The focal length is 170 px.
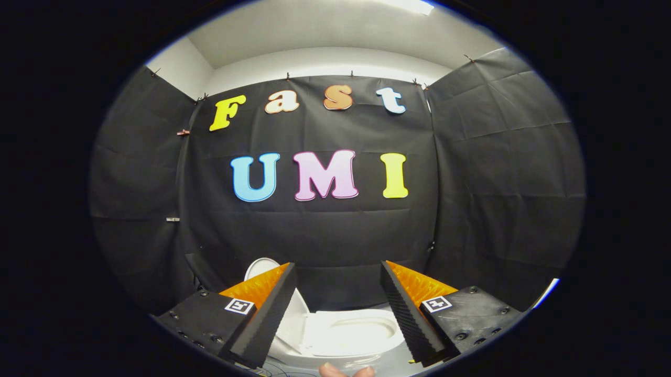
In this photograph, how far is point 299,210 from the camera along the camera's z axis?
926 mm

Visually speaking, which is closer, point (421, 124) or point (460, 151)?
point (460, 151)

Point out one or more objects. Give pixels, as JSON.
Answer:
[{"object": "toilet bowl", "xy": [351, 335]}, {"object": "toilet lid", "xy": [258, 268]}]

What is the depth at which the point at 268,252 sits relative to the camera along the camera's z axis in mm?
919

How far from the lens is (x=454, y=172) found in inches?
34.21

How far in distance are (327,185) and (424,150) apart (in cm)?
67.3

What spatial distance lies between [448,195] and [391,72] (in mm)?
1147

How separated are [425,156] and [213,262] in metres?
1.734

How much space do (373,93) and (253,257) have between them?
1.481 metres

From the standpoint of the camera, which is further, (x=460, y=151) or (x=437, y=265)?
(x=437, y=265)

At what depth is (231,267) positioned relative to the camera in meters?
0.893

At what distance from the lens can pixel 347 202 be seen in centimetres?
94.7

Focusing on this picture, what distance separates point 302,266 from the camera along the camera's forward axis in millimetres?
943

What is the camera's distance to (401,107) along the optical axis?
0.952 metres

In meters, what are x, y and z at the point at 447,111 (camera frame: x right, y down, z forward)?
(0.705, -0.597, 0.822)

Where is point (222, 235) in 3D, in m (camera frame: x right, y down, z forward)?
(-0.781, 0.341, 0.878)

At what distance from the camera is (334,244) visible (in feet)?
3.119
